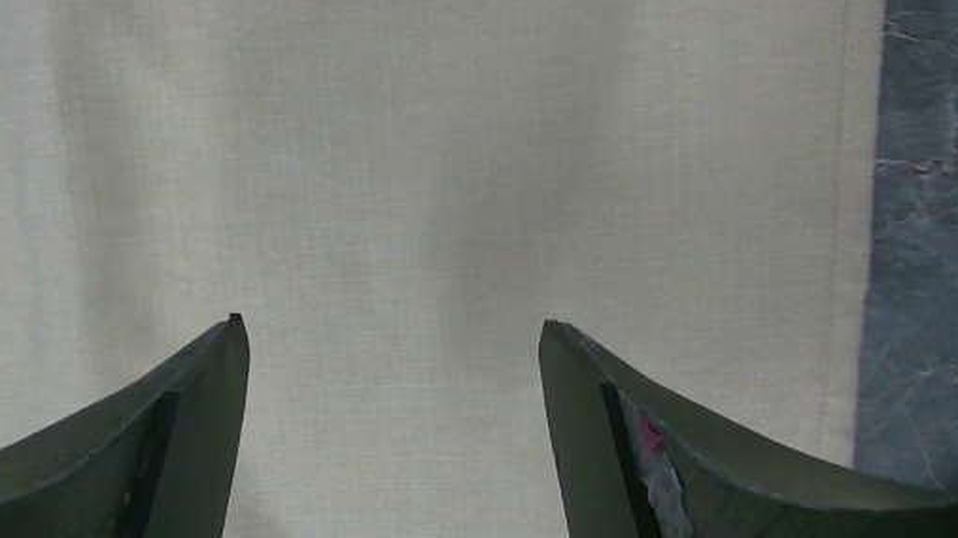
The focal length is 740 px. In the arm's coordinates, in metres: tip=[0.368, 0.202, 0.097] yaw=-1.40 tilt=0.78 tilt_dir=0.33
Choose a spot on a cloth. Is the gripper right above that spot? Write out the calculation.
Cloth: pixel (403, 74)
Where the gripper would land: (436, 278)
Error right in the image ≈ -0.010 m
Error up in the image ≈ 0.063 m
Image right, in the arm's axes = (cos(yaw), sin(yaw)) = (cos(-1.40), sin(-1.40)) = (0.170, -0.985)
Image up, in the arm's axes = (-sin(yaw), cos(yaw)) = (0.985, 0.170)
Move = error right × image right + error up × image up = -0.010 × (0.170, -0.985) + 0.063 × (0.985, 0.170) = (0.060, 0.021) m
Goal = tip + move = (0.368, 0.202) + (0.060, 0.021) = (0.428, 0.223) m
Distance to move = √(0.060² + 0.021²) = 0.064 m
Lined up (within 0.02 m)? 0.064 ≥ 0.02, so no
